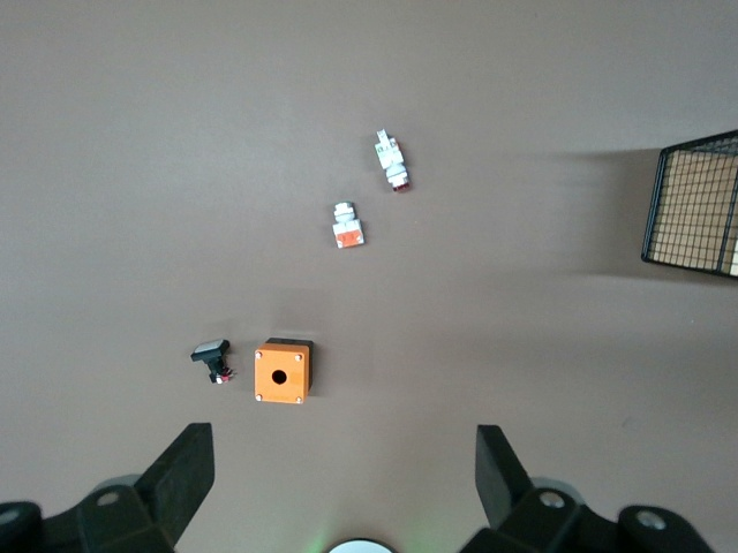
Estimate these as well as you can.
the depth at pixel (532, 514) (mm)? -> About 100 mm
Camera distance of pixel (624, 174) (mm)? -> About 616 mm
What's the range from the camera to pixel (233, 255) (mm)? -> About 674 mm
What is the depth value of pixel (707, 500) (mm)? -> About 679 mm
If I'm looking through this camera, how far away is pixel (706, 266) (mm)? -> About 590 mm
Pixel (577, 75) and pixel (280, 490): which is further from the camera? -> Pixel (280, 490)
